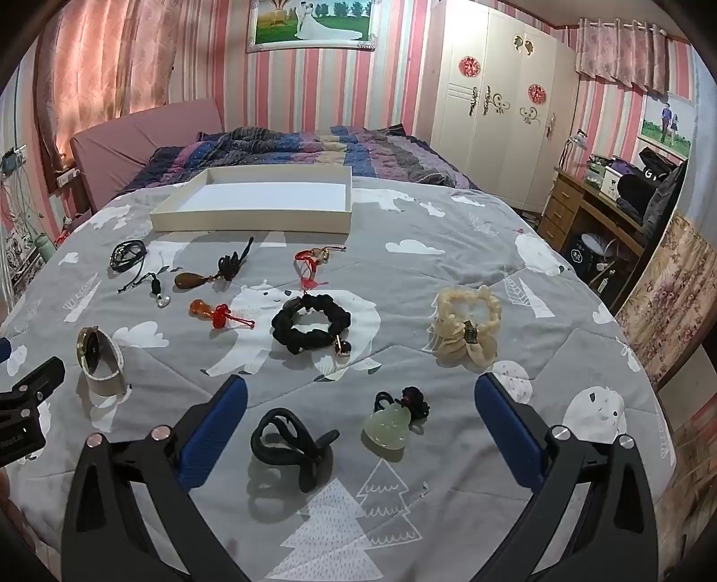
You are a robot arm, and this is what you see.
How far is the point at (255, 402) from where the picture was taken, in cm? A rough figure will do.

roughly 19 cm

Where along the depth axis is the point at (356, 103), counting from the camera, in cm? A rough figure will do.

roughly 242 cm

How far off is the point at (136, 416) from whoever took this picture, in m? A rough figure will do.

roughly 0.15 m

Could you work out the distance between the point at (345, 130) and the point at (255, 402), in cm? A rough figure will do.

roughly 278 cm

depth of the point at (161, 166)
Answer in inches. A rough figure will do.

roughly 51 in

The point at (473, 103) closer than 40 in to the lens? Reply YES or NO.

NO

